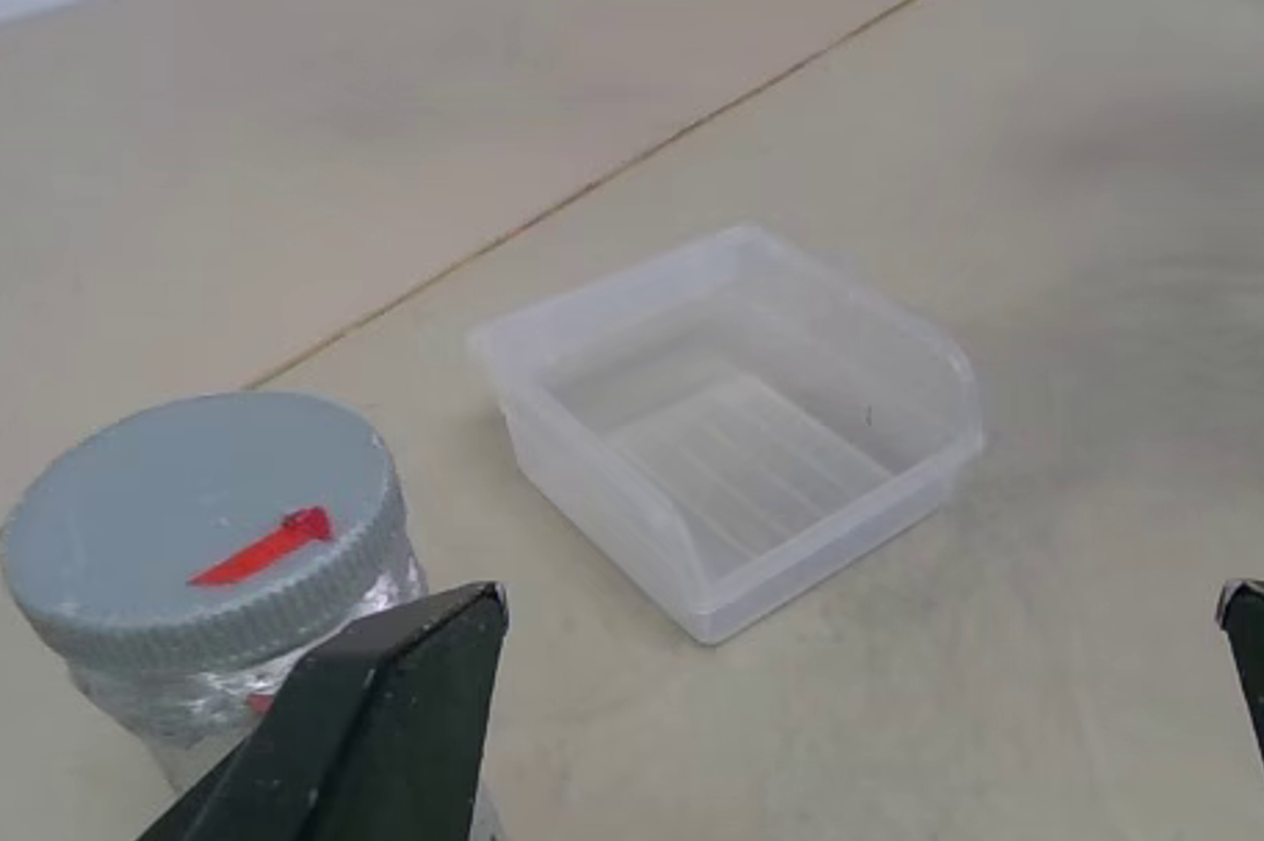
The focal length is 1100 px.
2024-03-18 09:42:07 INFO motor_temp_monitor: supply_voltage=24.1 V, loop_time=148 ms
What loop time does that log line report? 148 ms
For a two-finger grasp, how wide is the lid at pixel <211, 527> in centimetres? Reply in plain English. Somewhere near 4.7 cm.
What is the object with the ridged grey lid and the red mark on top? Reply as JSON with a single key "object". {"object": "jar"}
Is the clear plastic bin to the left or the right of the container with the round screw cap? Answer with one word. Right
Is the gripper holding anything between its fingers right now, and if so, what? No, nothing
